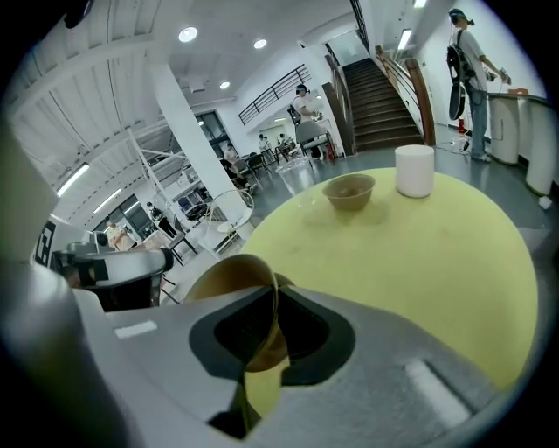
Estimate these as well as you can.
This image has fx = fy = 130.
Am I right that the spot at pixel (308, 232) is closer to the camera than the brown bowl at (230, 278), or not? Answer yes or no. no
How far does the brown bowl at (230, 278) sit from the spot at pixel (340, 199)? approx. 235 millimetres
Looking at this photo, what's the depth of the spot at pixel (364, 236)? approx. 204 millimetres
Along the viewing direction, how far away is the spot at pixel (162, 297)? approx. 1602 millimetres
